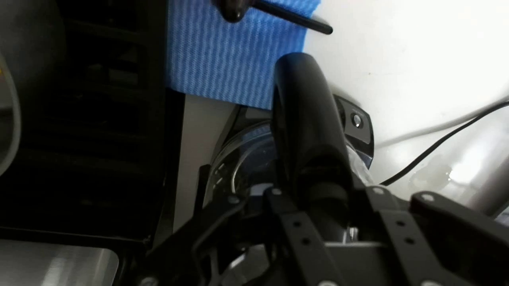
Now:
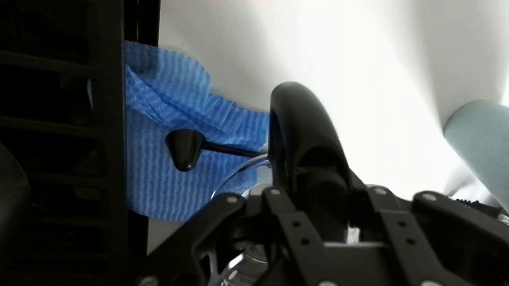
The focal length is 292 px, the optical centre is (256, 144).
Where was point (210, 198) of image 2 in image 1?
[253, 74]
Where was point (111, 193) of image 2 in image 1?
[150, 53]
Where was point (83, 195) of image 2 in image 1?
[119, 63]
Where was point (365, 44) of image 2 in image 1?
out of view
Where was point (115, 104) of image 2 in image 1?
out of view
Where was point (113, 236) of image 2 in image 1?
[150, 112]
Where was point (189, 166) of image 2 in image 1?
[238, 14]
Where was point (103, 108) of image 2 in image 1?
out of view
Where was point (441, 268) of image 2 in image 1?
on the gripper
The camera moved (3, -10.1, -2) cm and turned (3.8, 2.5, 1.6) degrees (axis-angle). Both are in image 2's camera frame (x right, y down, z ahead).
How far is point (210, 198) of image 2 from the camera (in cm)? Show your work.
Same point in image 1: (253, 74)
Lens distortion: small
Corrected for the turn = (253, 74) rotated by (-3.8, -2.5, -1.6) degrees = (239, 94)
Shift in y = 94 − 198 = -104 px
Pixels from centre = 94 − 144 = -50 px
Depth = (focal length × move down − pixels from centre × move ahead) / shift = (292 × (-10.1) − (-50) × (-2)) / (-104) = (-2949.2 − 100) / (-104) = -3049.2 / (-104) = 29.3 cm
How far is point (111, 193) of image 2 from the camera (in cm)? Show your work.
Same point in image 1: (150, 53)
Lens distortion: small
Corrected for the turn = (150, 53) rotated by (-3.8, -2.5, -1.6) degrees = (135, 76)
Shift in y = 76 − 193 = -117 px
Pixels from centre = 76 − 144 = -68 px
Depth = (focal length × move down − pixels from centre × move ahead) / shift = (292 × (-10.1) − (-68) × (-2)) / (-117) = (-2949.2 − 136) / (-117) = -3085.2 / (-117) = 26.4 cm
